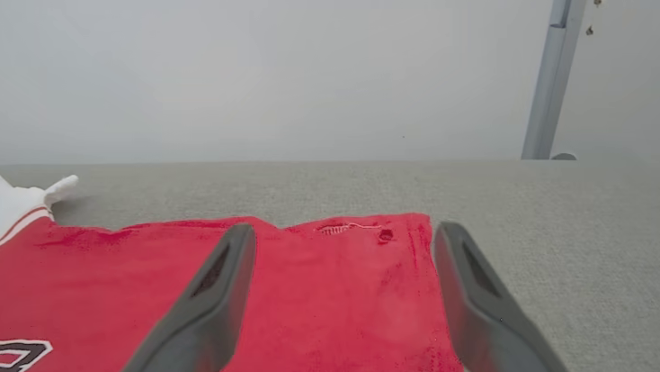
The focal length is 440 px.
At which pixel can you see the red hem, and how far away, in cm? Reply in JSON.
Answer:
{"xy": [344, 341], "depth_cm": 25.2}

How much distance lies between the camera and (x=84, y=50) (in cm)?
56.8

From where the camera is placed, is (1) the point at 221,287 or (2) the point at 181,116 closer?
(1) the point at 221,287

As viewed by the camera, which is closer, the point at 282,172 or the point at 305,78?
the point at 282,172

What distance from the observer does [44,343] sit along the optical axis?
260mm

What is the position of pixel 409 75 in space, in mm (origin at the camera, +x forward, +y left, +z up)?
(578, -106, 145)

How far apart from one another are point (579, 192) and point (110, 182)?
0.433m

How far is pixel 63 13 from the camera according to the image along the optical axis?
54.4 centimetres

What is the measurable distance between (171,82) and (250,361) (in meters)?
0.448

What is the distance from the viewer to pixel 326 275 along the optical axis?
29.9 centimetres

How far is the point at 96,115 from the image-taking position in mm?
614

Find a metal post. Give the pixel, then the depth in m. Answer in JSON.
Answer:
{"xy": [564, 7], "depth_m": 0.555}

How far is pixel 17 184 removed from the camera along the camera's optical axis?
0.447 metres

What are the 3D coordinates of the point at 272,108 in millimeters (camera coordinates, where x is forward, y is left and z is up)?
(606, 78, 106)

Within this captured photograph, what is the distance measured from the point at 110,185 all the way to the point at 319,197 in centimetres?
20.5

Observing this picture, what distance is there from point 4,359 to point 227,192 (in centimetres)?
19.6

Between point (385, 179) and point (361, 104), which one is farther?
point (361, 104)

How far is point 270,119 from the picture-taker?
24.16 inches

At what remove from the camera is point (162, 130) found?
0.624 m
